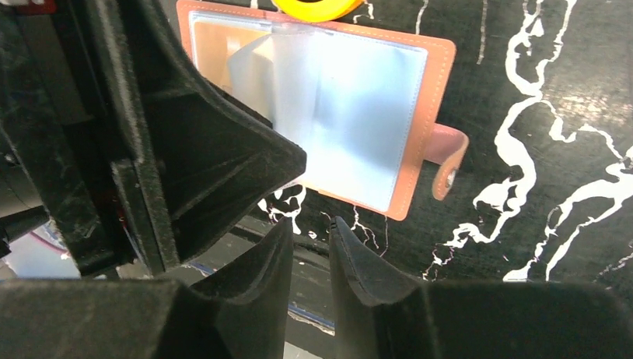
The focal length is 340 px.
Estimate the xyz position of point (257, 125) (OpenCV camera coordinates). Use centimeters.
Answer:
(-2.3, -2.1, 13.1)

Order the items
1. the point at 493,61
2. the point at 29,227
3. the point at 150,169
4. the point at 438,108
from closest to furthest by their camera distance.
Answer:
the point at 150,169 < the point at 493,61 < the point at 438,108 < the point at 29,227

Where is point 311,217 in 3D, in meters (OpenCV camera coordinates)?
(-0.004, 0.028, 0.247)

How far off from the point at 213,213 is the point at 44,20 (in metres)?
0.08

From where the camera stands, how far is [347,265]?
94 mm

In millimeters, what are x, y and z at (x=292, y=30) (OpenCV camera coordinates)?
(-13, -79, 178)

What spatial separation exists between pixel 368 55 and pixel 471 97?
0.179 ft

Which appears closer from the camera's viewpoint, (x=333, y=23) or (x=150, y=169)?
(x=150, y=169)

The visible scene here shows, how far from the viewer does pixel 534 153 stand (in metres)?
0.17

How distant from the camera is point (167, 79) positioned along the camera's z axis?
9.4cm

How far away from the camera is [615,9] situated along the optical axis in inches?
5.11

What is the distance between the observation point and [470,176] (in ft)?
0.60

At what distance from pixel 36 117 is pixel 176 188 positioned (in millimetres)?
48

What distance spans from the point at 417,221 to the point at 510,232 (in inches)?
2.03

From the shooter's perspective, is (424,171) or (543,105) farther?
(424,171)

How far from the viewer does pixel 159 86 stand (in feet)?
0.31

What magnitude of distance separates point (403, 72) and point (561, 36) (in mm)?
65

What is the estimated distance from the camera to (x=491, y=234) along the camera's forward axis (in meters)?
0.20

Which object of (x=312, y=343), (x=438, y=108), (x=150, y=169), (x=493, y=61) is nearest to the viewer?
(x=150, y=169)

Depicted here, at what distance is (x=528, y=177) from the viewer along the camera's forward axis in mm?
172

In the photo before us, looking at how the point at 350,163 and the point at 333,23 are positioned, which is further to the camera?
the point at 350,163

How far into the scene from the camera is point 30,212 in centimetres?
36.5

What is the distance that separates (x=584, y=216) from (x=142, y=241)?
202mm
